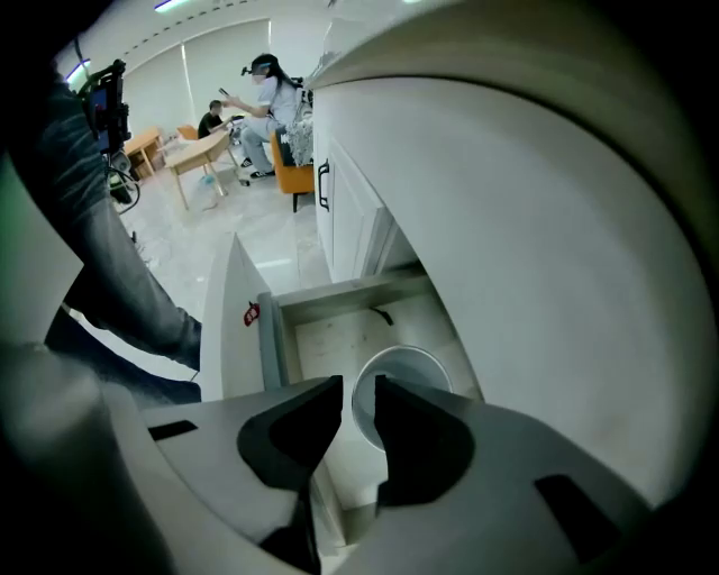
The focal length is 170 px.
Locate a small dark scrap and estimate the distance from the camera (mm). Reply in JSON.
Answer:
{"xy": [384, 317], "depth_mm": 221}

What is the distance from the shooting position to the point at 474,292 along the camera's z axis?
2.53 inches

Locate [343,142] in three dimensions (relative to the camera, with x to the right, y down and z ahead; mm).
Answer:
(-23, -220, 197)

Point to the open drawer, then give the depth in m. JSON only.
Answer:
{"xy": [336, 295], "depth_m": 0.177}

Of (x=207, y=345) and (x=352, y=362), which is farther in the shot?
(x=352, y=362)

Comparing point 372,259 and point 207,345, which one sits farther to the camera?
point 372,259

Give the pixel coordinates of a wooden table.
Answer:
(198, 152)

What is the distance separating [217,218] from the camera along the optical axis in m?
1.001

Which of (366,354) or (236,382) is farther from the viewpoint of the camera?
(366,354)

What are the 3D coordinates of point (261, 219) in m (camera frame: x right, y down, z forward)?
(-0.678, -0.509, 1.020)

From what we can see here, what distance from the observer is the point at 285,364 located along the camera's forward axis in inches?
5.15

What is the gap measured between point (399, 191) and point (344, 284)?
0.350ft

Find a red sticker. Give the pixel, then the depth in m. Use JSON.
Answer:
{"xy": [249, 315], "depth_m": 0.115}

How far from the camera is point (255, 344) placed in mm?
113

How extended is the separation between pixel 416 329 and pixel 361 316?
0.076 metres

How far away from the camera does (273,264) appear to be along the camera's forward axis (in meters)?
0.860

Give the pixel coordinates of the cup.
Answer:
(406, 367)

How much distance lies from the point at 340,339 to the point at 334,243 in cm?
31.2

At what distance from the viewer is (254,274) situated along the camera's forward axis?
14.0 centimetres

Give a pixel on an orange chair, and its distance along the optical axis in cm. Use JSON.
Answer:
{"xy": [296, 173], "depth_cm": 84.6}

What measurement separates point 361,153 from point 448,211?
0.465 feet

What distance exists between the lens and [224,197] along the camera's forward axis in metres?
1.134

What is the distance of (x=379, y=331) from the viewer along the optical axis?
8.38 inches
